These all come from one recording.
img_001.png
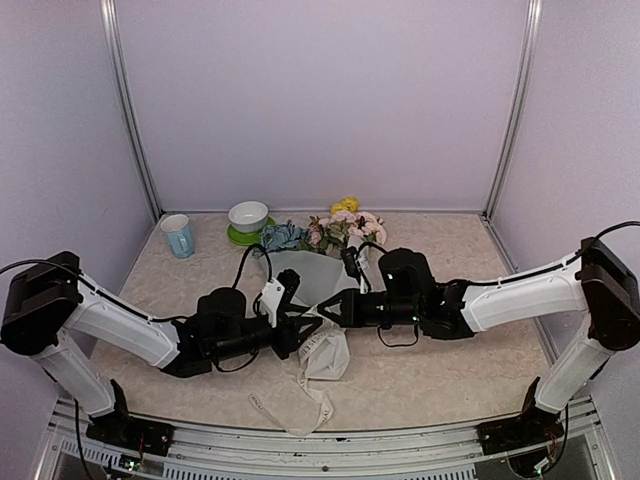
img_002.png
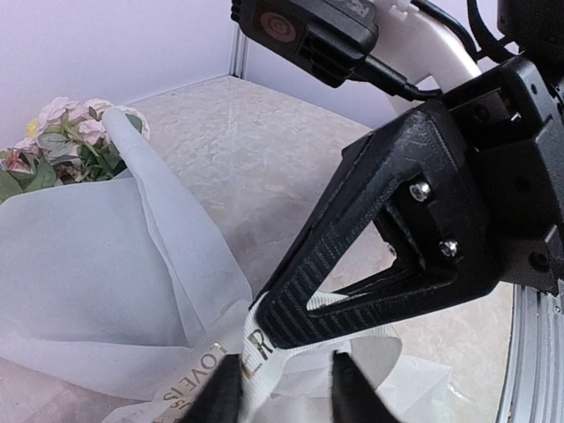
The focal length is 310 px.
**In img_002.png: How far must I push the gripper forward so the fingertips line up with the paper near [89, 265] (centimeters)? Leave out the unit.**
9.8

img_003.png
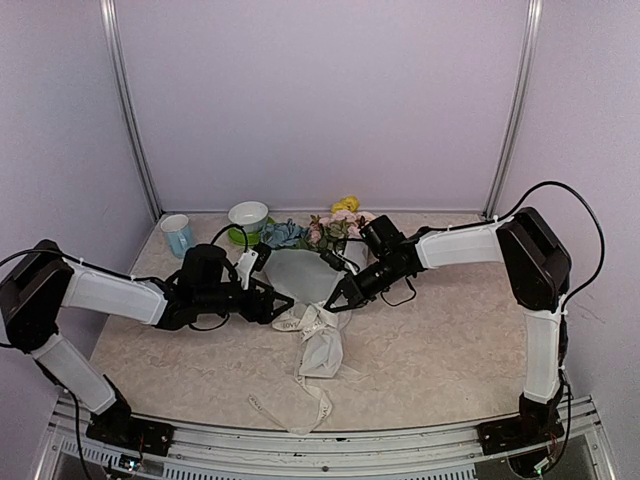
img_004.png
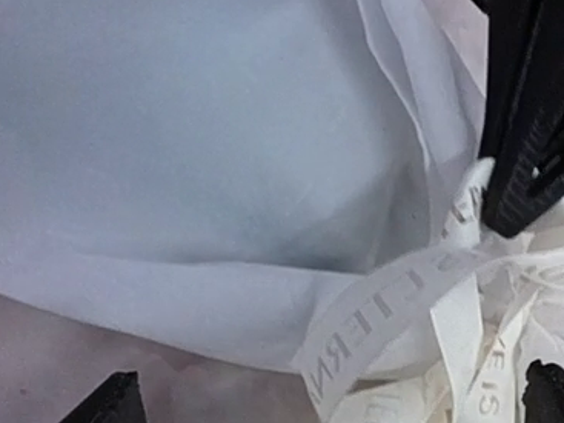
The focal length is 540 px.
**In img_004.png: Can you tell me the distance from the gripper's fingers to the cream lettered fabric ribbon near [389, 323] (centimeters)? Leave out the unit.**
4.3

